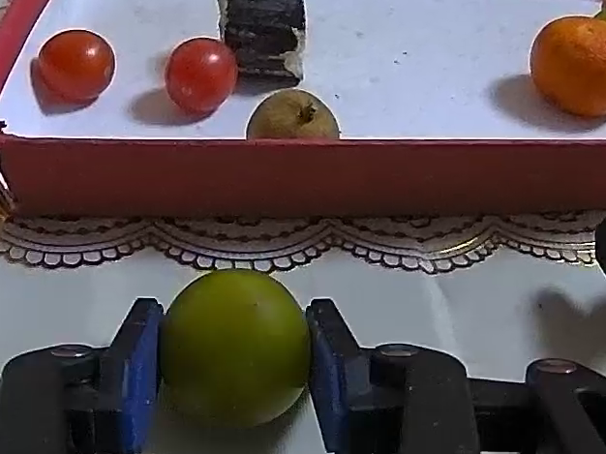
Which sits further from the lens, the red tomato at (199, 73) or the green fruit at (231, 335)? Format: JSON

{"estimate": "red tomato"}

Checking: how far is the red tomato at (199, 73) from the red-rimmed cardboard tray at (425, 20) (inches)? Format: JSON

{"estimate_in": 5.4}

will need to grip the red tomato at (199, 73), how wide is it
Answer in inches. Format: JSON

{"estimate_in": 1.1}

Estimate depth: the red-rimmed cardboard tray at (425, 20). Answer in inches. Format: JSON

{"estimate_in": 13.2}

